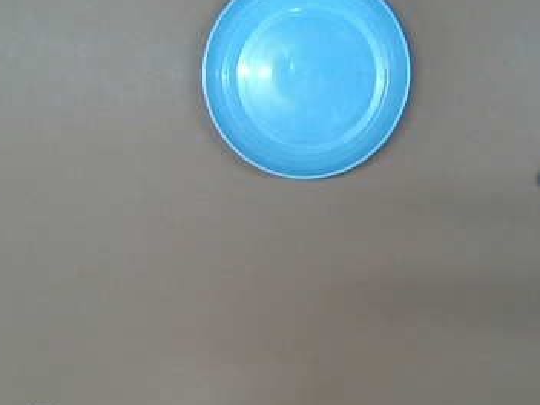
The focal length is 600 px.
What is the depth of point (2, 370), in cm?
66.4
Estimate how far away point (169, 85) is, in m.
0.599
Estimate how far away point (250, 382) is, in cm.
65.2
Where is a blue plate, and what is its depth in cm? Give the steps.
Location: (306, 66)
Edge pixels: (203, 73), (408, 73)
Size in the image = 408 - 203 = 205 px
Physical size ≈ 19.8 cm
Distance = focal length * physical size / size in the image = 600 * 19.8 / 205 = 58.0 cm
